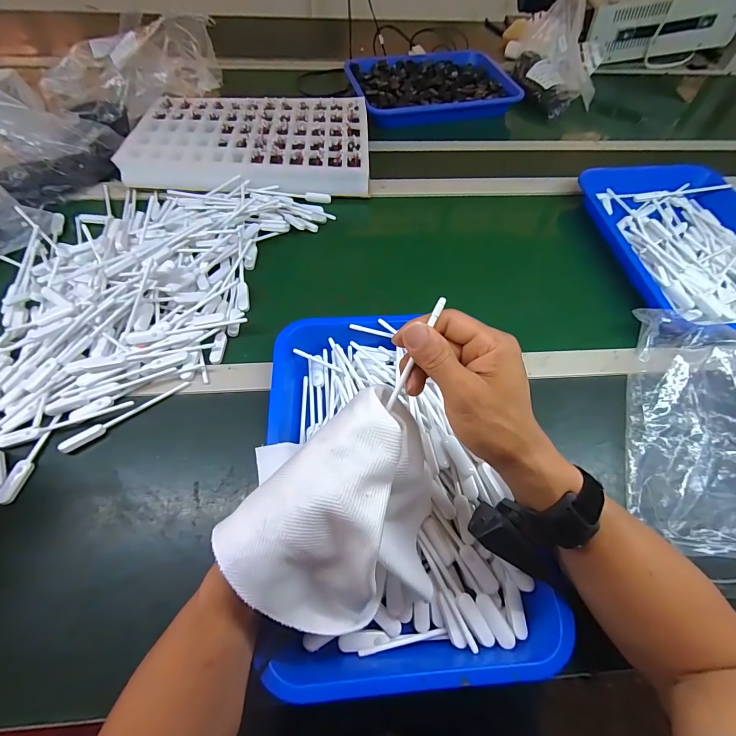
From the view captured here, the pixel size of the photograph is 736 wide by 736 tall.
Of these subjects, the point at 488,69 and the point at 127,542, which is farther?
the point at 488,69

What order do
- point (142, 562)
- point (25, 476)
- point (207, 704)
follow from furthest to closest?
point (25, 476)
point (142, 562)
point (207, 704)

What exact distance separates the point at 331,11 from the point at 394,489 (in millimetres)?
2268

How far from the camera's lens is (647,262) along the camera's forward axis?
0.56 metres

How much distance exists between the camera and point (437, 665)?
0.32m

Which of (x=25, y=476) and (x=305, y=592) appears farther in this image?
(x=25, y=476)

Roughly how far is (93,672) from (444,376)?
0.40 metres

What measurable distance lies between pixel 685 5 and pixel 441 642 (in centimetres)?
135.1

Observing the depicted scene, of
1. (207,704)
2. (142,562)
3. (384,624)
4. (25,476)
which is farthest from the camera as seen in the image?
(25,476)

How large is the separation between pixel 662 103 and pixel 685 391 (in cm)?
109.7

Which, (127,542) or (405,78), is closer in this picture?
(127,542)

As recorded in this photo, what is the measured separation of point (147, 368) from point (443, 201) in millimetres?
555

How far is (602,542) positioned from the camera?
10.35 inches

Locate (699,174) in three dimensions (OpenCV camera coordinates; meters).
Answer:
(0.589, -0.344, 0.645)

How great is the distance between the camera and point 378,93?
2.643 ft

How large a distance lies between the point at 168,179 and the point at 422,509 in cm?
65.5

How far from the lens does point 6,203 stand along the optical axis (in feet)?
1.92

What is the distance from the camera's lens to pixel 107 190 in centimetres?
65.1

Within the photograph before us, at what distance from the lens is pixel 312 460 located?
267 millimetres

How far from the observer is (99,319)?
47.0 centimetres

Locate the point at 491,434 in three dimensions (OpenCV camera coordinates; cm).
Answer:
(8.5, 4.6, 25.3)

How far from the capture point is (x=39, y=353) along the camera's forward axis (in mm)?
464

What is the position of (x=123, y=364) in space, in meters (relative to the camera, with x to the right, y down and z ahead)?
(-0.295, -0.005, 0.451)
